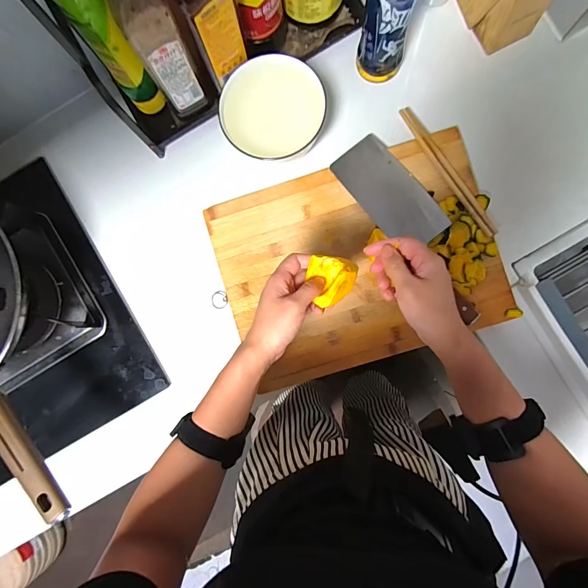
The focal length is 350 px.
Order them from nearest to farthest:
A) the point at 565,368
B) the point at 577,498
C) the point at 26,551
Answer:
1. the point at 577,498
2. the point at 565,368
3. the point at 26,551

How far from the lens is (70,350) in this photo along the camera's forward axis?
0.570 meters

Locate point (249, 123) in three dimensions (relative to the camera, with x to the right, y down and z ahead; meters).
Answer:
(-0.065, -0.249, 0.534)

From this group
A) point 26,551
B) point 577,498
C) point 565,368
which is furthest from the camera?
point 26,551

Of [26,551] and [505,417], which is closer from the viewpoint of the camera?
[505,417]

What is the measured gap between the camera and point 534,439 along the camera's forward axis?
30.0cm

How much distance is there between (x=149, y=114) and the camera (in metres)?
0.577

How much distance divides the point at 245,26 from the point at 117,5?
0.583ft

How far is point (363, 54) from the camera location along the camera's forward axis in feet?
1.798

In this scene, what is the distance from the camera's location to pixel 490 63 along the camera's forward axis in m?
0.570

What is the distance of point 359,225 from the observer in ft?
1.781

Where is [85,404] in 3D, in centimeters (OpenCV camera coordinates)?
(-33.7, 18.1, 55.7)

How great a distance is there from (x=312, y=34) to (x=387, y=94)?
0.150 meters

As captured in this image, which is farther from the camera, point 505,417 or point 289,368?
point 289,368

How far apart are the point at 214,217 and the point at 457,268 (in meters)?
0.378

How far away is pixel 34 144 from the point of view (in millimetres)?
611

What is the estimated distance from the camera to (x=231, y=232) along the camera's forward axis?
0.559 metres

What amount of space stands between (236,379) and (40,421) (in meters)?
0.436

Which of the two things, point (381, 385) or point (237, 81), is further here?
point (381, 385)

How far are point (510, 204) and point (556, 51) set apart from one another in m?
0.233

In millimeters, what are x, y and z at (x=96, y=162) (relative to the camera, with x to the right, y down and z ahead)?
(-336, -222, 615)

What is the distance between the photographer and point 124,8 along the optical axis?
39.6 cm

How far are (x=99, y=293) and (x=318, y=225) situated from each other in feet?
1.213
